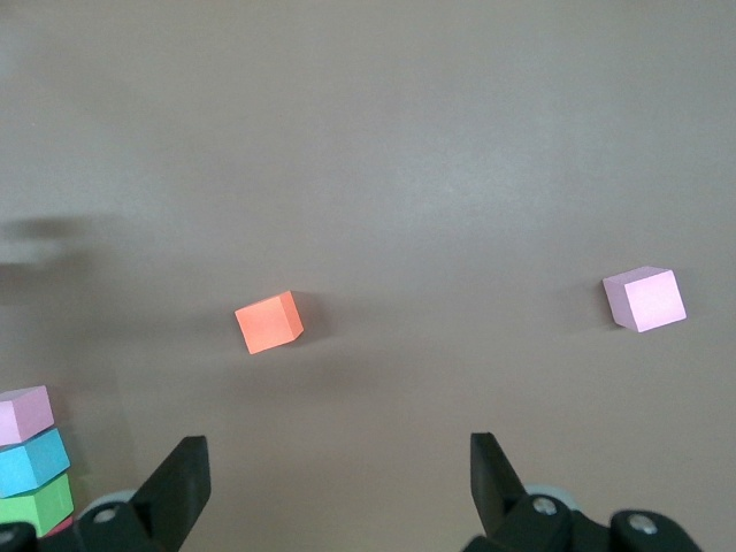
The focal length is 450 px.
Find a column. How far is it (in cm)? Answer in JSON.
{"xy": [28, 454], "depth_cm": 60.3}
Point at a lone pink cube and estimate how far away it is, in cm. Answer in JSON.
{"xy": [643, 299], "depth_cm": 52.7}
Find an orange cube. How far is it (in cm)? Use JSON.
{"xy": [269, 321], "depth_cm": 56.0}
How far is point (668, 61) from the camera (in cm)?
55.4
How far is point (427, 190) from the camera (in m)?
0.590
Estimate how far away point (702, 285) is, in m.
0.579
